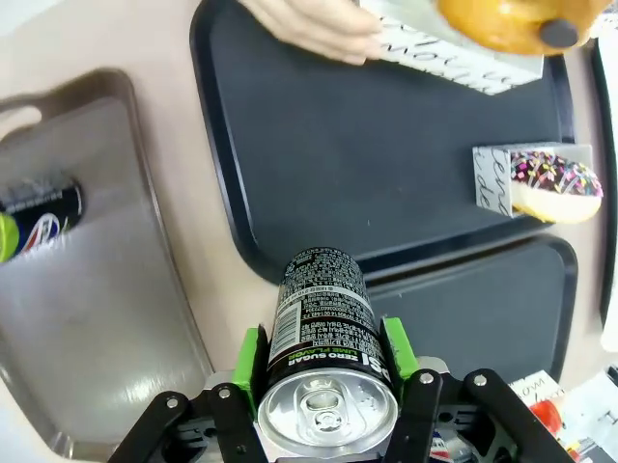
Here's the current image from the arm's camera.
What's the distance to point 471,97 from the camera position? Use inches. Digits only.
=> 10.4
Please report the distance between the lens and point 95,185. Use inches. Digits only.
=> 10.0
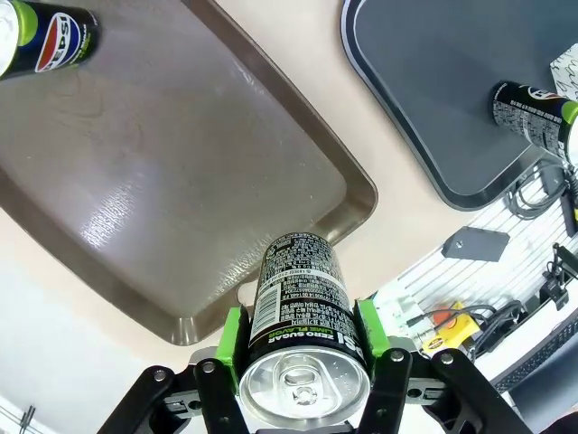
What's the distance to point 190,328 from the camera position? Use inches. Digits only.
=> 14.5
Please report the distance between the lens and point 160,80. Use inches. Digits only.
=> 9.3
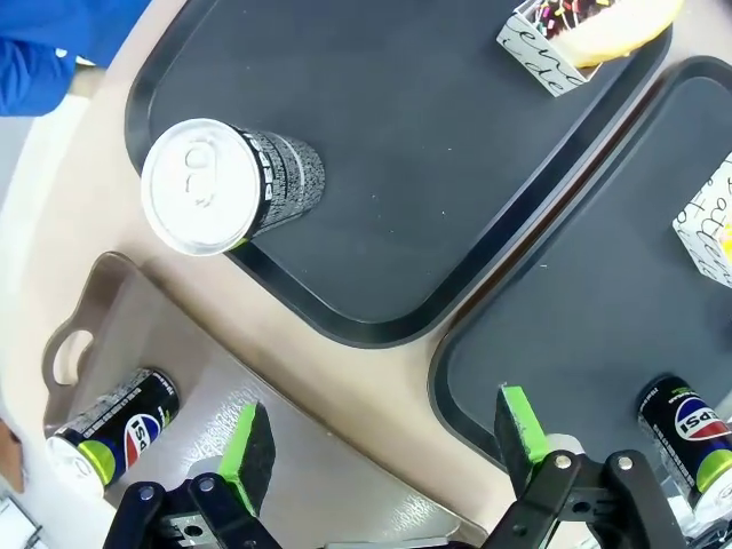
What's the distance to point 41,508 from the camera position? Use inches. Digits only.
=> 17.0
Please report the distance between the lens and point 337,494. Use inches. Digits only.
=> 12.5
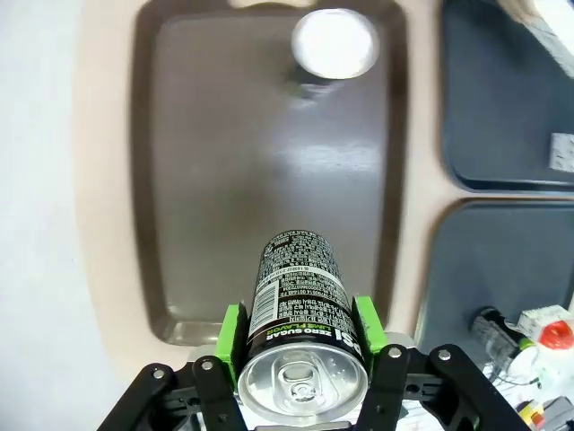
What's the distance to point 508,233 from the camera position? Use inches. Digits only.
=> 14.6
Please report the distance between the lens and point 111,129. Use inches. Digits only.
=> 12.4
